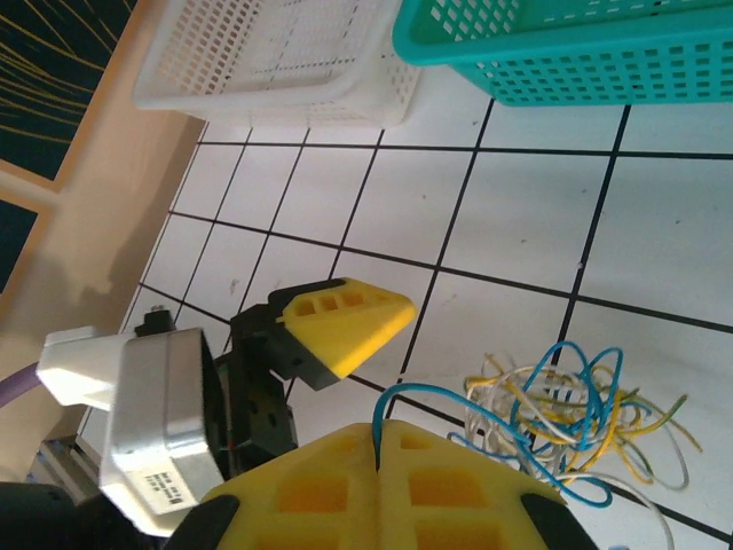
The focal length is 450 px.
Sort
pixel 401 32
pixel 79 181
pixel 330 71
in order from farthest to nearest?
pixel 79 181 > pixel 330 71 > pixel 401 32

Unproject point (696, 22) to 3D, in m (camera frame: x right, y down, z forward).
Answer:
(0.138, -0.108, 0.188)

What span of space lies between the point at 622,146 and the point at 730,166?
6.0cm

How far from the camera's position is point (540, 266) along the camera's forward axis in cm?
30.2

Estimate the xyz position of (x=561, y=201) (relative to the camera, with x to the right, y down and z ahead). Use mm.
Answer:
(133, -53, 306)

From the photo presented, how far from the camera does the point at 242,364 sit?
0.20 metres

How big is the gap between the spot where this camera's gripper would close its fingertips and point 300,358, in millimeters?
137

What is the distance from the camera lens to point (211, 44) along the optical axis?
553mm

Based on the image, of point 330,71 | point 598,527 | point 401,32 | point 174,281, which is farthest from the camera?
point 174,281

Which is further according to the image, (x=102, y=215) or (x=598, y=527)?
(x=102, y=215)

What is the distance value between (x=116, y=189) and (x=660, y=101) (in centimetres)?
61.5

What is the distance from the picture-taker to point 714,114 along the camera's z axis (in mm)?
270

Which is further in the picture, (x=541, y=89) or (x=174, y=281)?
(x=174, y=281)

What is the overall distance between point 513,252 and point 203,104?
0.997 ft

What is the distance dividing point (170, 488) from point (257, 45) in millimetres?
579

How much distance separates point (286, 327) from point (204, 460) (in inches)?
3.49

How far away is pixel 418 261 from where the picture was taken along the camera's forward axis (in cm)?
35.6

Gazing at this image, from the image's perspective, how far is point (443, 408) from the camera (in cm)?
31.0

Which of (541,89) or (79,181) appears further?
(79,181)

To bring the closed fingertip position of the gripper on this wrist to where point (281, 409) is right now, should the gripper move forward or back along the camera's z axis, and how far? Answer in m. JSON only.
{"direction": "forward", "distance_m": 0.118}

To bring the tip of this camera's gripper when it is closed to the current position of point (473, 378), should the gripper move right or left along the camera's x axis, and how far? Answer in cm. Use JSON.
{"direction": "right", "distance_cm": 6.5}

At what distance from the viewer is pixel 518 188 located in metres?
0.33

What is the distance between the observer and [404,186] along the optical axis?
385 millimetres

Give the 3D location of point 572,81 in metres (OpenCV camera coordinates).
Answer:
(0.128, -0.123, 0.279)

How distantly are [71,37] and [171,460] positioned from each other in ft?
2.02

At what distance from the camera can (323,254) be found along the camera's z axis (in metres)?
0.41

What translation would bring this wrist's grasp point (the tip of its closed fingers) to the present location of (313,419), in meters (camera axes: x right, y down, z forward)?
(-0.045, 0.079, 0.274)
